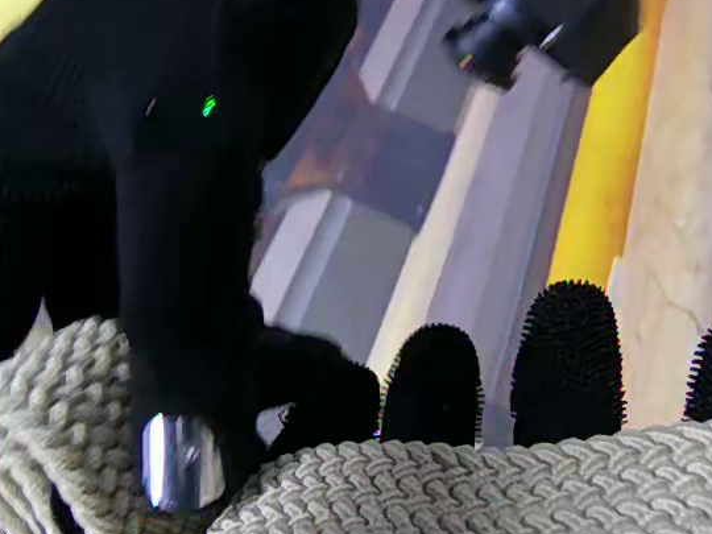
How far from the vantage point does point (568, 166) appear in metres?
0.653

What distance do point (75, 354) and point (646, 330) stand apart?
0.455 meters

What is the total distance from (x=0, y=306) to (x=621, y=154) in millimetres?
622

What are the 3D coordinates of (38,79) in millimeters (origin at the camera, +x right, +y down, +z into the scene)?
(-61, -36, 142)

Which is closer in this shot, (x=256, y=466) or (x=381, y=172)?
(x=256, y=466)

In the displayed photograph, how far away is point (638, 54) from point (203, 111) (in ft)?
2.370

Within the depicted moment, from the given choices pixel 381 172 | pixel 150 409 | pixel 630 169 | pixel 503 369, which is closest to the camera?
pixel 150 409

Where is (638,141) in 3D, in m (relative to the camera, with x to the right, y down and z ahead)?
(0.270, -0.119, 0.688)

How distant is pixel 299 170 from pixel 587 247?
252mm

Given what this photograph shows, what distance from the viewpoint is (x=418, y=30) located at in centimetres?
70.0

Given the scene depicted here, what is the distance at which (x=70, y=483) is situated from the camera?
0.125 metres

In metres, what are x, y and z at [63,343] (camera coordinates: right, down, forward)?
(-0.055, 0.015, 0.138)

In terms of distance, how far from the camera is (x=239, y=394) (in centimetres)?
12.4

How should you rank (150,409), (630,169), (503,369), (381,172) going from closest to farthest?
(150,409) → (503,369) → (381,172) → (630,169)

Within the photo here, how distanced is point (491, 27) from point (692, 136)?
1.570 ft

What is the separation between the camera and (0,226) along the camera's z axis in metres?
0.155

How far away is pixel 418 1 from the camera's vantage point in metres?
0.722

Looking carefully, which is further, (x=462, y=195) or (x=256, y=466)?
(x=462, y=195)

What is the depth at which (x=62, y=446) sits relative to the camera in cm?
12.6

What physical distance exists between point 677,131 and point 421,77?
0.227 metres

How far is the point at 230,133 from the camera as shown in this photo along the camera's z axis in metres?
0.126

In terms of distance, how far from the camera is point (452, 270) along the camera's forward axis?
57.1cm

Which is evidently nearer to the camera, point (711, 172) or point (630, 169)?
point (711, 172)
